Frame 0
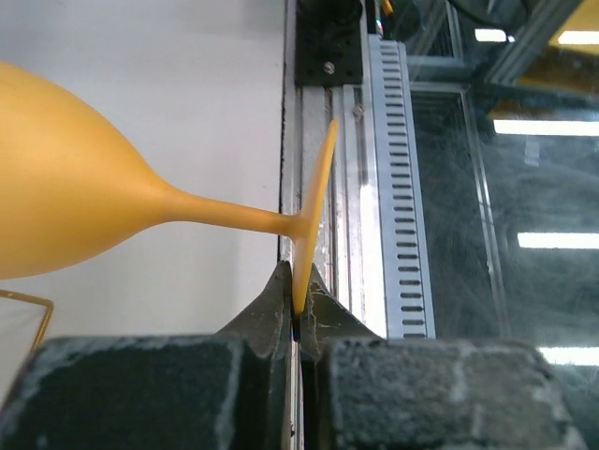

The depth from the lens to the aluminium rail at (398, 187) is 13.4 inches.
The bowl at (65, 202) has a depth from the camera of 4.2 inches.
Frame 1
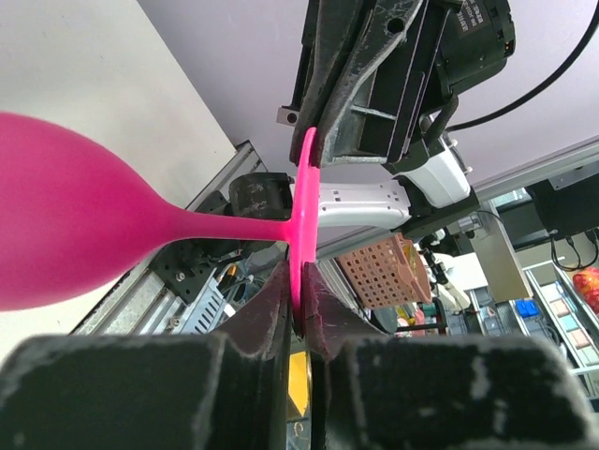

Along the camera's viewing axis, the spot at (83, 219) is 4.6 inches out.
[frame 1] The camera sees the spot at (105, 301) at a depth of 13.9 inches.
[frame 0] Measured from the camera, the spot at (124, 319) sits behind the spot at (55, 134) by 7.5 inches.
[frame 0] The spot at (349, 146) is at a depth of 13.9 inches.
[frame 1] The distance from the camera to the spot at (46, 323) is 11.8 inches.
